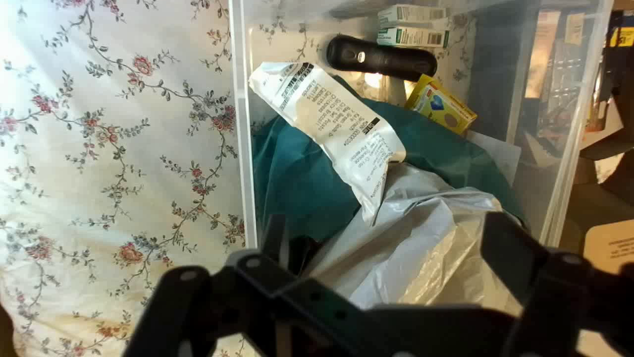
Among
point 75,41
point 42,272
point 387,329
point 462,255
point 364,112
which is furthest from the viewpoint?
point 42,272

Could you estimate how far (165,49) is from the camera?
0.50 metres

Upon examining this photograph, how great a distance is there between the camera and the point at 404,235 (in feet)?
1.11

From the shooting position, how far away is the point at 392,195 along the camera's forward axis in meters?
0.36

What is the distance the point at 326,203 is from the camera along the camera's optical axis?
0.44 m

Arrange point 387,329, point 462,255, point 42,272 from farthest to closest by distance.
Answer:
point 42,272 > point 462,255 > point 387,329

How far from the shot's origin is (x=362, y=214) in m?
0.38

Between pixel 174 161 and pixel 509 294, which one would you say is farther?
pixel 174 161

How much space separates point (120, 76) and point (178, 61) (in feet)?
0.26

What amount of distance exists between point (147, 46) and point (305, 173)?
27.7 cm

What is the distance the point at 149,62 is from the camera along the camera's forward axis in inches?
19.58

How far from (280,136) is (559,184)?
14.43 inches

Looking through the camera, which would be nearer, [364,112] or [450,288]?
[450,288]

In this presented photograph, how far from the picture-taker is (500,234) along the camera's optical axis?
0.478 feet

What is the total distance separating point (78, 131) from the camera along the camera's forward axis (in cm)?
49.6

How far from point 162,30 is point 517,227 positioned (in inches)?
19.90

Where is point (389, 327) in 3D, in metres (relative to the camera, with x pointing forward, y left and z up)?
(0.084, -0.016, -0.034)

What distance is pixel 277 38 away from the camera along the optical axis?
0.55 meters

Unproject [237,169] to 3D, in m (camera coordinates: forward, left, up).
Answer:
(0.575, 0.130, 0.018)

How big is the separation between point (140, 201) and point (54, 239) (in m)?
0.13

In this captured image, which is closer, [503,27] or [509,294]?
[509,294]

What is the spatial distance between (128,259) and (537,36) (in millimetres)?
683

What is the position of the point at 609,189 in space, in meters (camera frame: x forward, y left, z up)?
(0.768, -0.613, -0.018)
